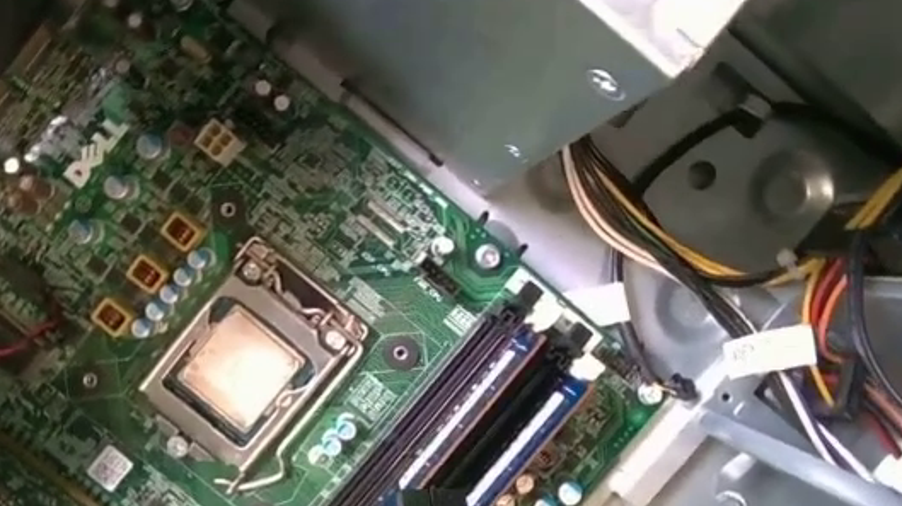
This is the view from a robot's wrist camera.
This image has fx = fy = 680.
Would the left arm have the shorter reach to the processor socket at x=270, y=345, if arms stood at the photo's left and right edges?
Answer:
yes
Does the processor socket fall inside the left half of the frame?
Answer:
yes
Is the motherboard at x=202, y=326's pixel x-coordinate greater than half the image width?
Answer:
no
